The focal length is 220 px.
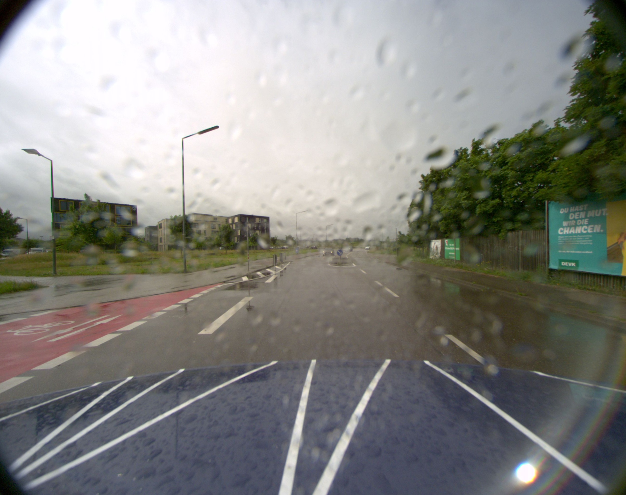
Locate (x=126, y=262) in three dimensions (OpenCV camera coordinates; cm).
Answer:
(-2105, 137, 2464)

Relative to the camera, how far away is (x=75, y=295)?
8.39m

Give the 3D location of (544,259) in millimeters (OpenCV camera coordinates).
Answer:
(8872, 357, 8454)

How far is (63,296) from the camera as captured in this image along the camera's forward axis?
8.19 m

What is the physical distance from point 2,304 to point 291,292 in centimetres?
950

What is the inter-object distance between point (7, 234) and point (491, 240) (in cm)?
6556

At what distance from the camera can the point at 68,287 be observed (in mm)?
10027

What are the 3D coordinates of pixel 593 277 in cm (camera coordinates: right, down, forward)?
(860, 83, 678)

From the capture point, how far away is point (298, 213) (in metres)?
44.5

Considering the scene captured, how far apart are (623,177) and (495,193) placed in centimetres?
748

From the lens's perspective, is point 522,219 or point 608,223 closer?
point 608,223

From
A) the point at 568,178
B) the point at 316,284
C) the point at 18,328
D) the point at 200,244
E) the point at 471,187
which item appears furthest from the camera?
the point at 200,244

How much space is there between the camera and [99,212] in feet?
72.6

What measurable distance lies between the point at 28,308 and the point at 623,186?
15295 millimetres

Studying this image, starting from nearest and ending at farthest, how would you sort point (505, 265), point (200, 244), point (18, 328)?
point (18, 328) < point (505, 265) < point (200, 244)

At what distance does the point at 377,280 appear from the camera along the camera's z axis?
34.0 feet

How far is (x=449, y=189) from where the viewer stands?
13.1 metres

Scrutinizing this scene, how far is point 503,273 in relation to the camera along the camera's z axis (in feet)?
34.5

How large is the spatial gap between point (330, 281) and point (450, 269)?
836 cm

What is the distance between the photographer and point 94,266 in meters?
20.3

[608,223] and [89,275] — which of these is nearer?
[608,223]

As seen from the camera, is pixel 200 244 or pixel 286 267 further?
pixel 200 244

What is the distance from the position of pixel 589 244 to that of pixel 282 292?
33.0 ft
